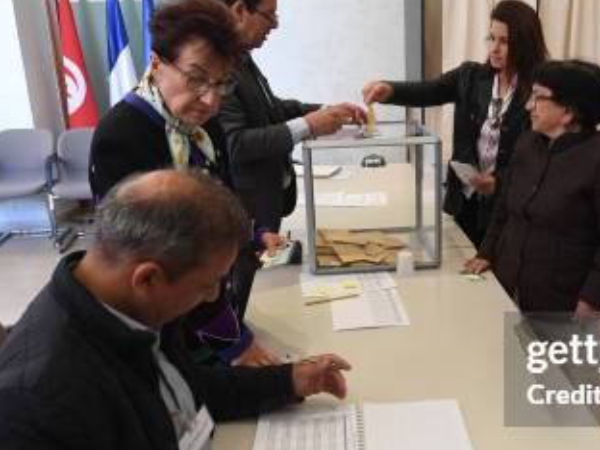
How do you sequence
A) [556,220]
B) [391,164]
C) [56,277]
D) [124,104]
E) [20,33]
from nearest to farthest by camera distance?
[56,277] < [124,104] < [556,220] < [391,164] < [20,33]

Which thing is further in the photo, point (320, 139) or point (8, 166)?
point (8, 166)

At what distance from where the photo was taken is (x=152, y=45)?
1638 millimetres

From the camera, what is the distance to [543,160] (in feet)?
6.57

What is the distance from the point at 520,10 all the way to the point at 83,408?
204cm

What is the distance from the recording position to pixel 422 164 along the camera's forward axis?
2.31m

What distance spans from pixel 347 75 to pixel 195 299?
4.64m

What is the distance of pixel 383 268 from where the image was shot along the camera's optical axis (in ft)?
7.05

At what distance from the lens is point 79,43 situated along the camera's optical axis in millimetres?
5643

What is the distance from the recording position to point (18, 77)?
5.36 metres

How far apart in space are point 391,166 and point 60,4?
11.7 feet

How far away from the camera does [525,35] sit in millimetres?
2410

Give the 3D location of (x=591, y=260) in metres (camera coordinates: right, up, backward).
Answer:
(0.82, -0.10, -1.97)

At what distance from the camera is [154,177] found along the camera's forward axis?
1.02 metres

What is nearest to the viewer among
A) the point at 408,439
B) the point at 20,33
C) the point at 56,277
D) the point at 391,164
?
the point at 56,277

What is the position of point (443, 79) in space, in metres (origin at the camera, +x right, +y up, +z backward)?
(0.58, 0.58, -2.88)

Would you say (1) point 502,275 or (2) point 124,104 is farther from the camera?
(1) point 502,275

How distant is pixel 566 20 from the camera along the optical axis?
15.9 feet

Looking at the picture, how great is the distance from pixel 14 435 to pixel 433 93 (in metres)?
2.30

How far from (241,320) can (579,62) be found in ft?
3.90

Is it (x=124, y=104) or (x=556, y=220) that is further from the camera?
(x=556, y=220)

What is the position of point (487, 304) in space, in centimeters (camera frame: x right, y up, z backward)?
(49, -21, -185)

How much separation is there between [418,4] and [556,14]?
969mm
